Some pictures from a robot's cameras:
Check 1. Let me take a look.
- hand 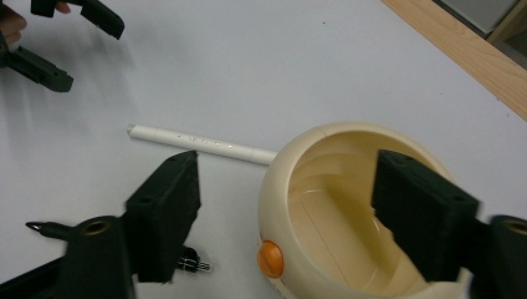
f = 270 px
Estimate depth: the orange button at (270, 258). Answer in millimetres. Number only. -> 119
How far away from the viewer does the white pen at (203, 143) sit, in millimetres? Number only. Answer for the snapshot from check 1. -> 245
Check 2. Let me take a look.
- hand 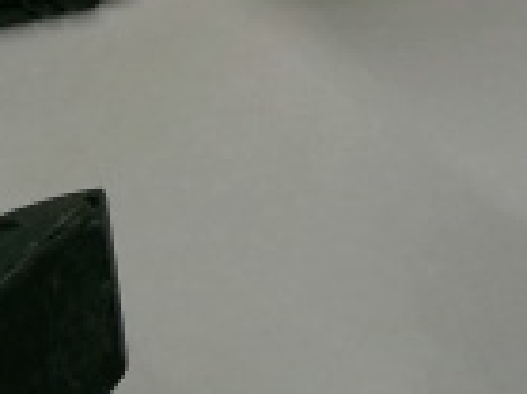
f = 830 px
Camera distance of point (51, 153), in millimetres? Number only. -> 209
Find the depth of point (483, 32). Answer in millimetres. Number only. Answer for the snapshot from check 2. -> 183
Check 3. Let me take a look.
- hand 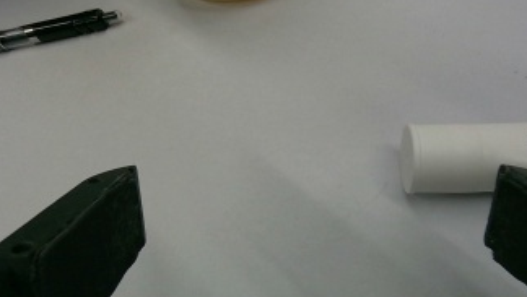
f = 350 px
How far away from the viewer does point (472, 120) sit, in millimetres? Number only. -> 139
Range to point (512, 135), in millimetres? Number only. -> 110
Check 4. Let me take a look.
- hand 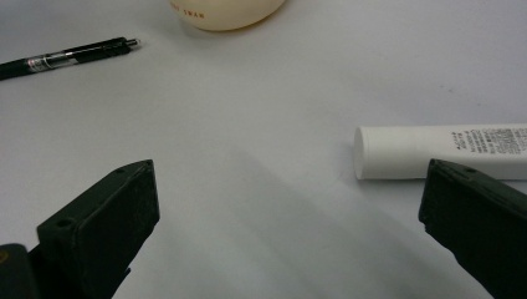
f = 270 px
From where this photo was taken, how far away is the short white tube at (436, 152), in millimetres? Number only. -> 111
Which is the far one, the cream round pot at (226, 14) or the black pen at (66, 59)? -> black pen
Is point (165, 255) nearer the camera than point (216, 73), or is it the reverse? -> point (165, 255)
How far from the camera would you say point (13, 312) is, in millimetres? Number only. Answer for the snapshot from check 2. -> 77
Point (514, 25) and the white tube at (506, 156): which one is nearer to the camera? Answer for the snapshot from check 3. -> white tube at (506, 156)
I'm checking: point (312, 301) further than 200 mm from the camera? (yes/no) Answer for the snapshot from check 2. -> no
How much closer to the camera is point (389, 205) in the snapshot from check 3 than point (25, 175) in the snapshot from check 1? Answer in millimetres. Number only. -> 106
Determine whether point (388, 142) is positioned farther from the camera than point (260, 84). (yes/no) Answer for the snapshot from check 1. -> no
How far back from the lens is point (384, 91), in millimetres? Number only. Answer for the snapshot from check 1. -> 285
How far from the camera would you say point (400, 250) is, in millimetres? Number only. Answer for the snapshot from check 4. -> 114
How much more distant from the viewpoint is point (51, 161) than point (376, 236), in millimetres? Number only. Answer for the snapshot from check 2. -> 41
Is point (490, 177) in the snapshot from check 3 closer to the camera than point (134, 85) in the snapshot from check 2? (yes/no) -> yes
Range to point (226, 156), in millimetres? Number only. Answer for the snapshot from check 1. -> 244
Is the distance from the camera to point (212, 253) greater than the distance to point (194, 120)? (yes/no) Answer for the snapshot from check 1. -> no
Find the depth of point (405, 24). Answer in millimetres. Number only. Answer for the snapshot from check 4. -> 182
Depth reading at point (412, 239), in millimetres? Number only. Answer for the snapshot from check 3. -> 121
